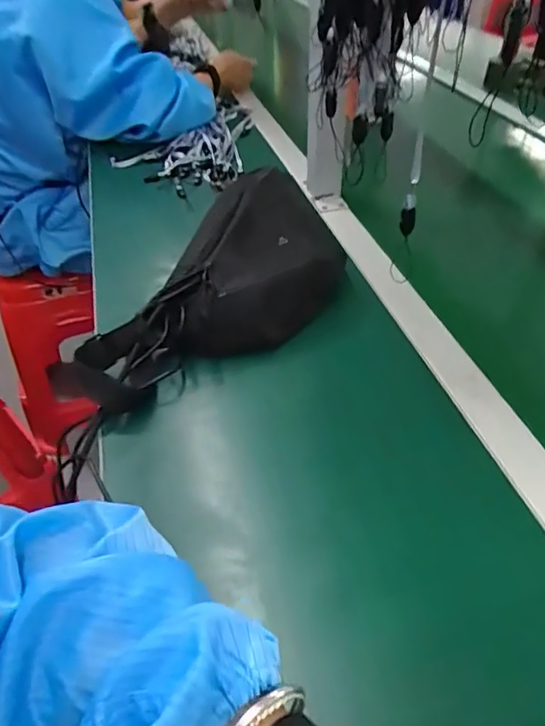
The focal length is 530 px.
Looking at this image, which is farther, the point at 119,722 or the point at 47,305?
the point at 47,305

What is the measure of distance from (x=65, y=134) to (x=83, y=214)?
14.2 centimetres

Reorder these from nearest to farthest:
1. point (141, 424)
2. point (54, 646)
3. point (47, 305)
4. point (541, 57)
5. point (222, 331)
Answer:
point (54, 646) < point (141, 424) < point (222, 331) < point (541, 57) < point (47, 305)

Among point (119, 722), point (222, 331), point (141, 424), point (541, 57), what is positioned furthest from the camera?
point (541, 57)

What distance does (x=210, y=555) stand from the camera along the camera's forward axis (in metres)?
0.359

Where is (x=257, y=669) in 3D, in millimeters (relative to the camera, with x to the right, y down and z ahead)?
(-7, 141, 246)

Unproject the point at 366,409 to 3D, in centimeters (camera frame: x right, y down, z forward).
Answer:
(8.3, 4.1, 47.1)

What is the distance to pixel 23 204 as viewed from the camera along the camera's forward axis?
100.9 centimetres

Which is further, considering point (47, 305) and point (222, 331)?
point (47, 305)

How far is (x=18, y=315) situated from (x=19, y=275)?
5.62 inches

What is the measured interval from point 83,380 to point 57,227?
0.694 metres

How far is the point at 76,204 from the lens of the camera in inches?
39.92

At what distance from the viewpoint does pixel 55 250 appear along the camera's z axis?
1055 millimetres

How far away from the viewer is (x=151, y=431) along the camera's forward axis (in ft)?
1.466

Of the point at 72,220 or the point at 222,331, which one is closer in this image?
the point at 222,331

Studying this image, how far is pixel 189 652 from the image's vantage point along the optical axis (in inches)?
9.21

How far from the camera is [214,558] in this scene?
35.8 cm

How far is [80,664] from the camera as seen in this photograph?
0.247m

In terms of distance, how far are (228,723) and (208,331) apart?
33.6 centimetres

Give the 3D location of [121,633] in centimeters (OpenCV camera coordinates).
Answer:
(-7.1, 12.7, 25.1)

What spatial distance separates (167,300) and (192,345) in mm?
49

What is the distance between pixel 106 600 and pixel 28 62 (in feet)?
3.253

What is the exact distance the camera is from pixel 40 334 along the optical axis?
124.7cm
